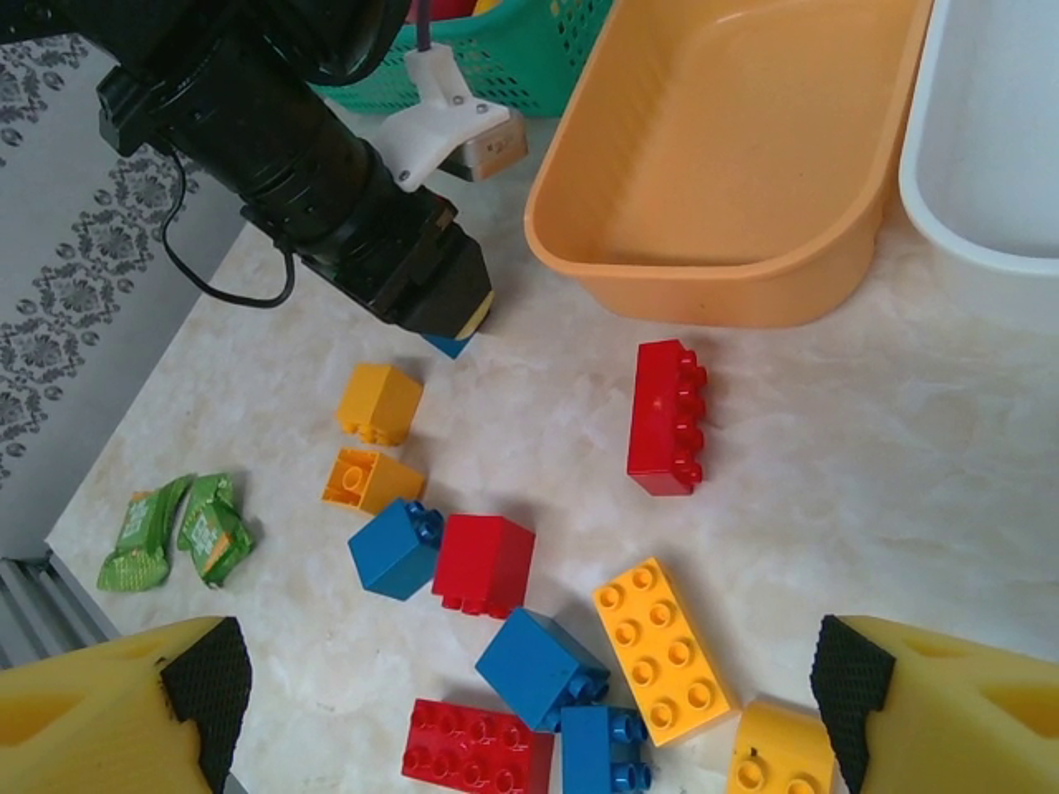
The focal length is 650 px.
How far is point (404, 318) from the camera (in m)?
0.335
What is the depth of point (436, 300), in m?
0.338
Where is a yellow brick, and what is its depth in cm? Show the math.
Position in the image: (682, 693)
Endpoints: (615, 579), (698, 726)
Apparent size = √((698 − 615)² + (726 − 579)²) = 169 px
Actual size ≈ 6.2 cm
Depth = focal length × actual size ÷ apparent size = 650 × 6.2 ÷ 169 = 23.8 cm
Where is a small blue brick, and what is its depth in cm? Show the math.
Position in the image: (538, 669)
Endpoints: (500, 630), (574, 704)
Apparent size = √((574 − 500)² + (704 − 630)²) = 105 px
Actual size ≈ 4.1 cm
Depth = focal length × actual size ÷ apparent size = 650 × 4.1 ÷ 105 = 25.4 cm
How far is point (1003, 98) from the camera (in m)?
0.289
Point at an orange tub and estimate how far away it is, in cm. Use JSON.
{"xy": [715, 181], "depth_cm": 35.6}
